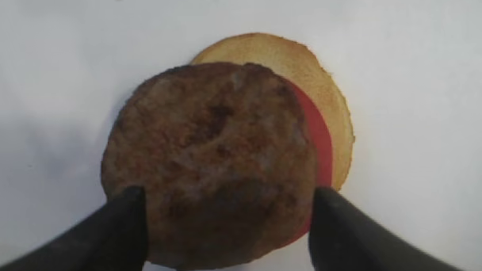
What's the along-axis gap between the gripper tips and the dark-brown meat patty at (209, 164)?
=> 0.037 m.
